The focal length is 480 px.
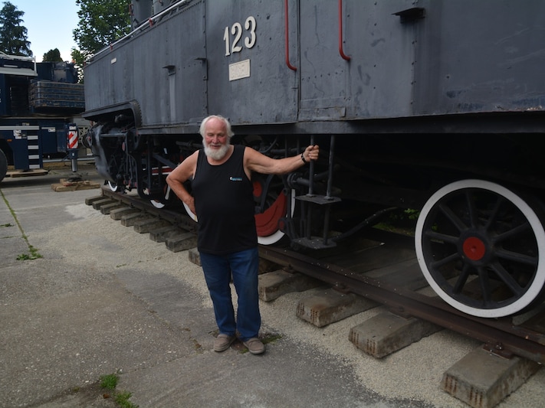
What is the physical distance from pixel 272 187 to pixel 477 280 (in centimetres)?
200

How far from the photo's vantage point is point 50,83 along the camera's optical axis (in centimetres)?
1317

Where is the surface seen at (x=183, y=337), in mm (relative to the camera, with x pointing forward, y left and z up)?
(3457, 645, -973)

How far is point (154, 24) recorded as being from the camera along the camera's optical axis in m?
5.83

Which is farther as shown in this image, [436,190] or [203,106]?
[203,106]

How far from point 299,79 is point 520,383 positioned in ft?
7.94

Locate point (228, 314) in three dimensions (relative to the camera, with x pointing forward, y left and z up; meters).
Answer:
(3.30, 0.30, -0.77)

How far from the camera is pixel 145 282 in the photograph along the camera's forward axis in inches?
188

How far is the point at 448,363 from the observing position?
9.76 ft

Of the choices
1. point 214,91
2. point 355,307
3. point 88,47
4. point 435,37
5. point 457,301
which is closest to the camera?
point 435,37

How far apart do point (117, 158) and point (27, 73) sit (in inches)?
292

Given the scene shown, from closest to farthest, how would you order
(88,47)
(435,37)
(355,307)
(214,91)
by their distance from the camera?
1. (435,37)
2. (355,307)
3. (214,91)
4. (88,47)

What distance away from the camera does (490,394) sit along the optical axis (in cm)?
249

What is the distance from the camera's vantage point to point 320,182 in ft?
12.8

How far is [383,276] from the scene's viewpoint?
12.9ft

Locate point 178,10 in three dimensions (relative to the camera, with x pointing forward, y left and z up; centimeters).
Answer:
(522, 103, 212)

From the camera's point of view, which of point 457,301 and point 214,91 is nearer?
point 457,301

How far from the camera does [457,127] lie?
8.17ft

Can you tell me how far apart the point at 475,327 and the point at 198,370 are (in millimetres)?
1735

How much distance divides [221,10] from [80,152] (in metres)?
15.9

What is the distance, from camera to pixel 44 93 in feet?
42.8

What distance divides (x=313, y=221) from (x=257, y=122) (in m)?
0.94

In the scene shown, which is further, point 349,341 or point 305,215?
point 305,215
